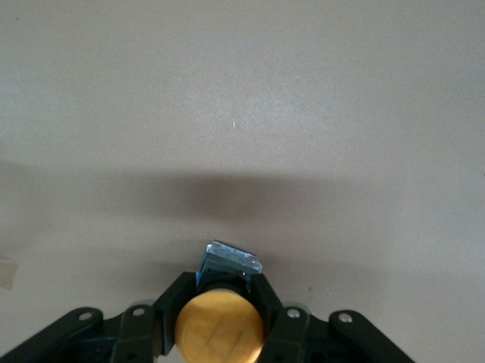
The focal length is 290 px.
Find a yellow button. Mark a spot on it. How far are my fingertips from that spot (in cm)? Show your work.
Where the fingertips would meet: pixel (225, 289), depth ≈ 16.4 cm
Yellow button: pixel (220, 325), depth ≈ 12.3 cm
Forward = object depth - fingertip depth = 12.3 - 16.4 = -4.1 cm
Right of the fingertips ≈ 0.1 cm
Down from the fingertips ≈ 0.1 cm
Total distance = √(forward² + right² + down²) = √((-4.1)² + 0.1² + 0.1²) = 4.1 cm
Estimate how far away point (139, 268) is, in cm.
20.4
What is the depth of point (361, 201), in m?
0.20
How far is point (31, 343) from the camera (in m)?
0.09
